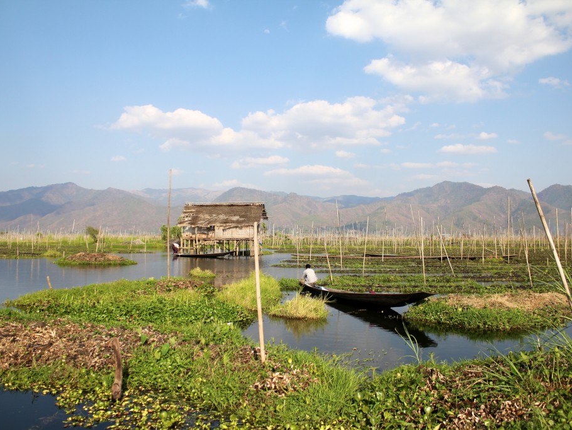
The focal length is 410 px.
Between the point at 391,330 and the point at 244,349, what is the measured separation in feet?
20.7

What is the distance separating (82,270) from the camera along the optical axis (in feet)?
92.3

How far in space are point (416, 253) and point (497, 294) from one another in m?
31.4

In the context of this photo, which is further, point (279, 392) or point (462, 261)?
point (462, 261)

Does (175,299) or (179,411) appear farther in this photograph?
(175,299)

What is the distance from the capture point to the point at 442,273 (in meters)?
27.6

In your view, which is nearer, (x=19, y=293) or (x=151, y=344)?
(x=151, y=344)

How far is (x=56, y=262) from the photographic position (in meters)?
31.8

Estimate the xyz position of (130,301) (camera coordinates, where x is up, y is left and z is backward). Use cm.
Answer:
(-304, 548, -1453)

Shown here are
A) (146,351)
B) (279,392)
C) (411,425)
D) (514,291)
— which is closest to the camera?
(411,425)

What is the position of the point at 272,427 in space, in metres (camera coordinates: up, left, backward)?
(-3.20, 0.20, -6.21)

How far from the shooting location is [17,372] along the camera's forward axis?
8049 millimetres

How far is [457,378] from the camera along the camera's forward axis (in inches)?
247

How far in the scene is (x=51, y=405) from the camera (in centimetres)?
711

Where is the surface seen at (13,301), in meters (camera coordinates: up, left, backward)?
(-3.33, 10.55, -15.97)

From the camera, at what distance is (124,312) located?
12.5m

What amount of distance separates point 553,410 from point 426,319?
8383 mm

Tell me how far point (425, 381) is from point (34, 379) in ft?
23.5

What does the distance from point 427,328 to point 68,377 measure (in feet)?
33.1

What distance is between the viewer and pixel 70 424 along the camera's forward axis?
6462mm

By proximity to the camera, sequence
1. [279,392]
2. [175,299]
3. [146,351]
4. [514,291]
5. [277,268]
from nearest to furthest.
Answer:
[279,392], [146,351], [175,299], [514,291], [277,268]

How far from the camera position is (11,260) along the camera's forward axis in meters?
33.7

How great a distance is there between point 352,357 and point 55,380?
638cm
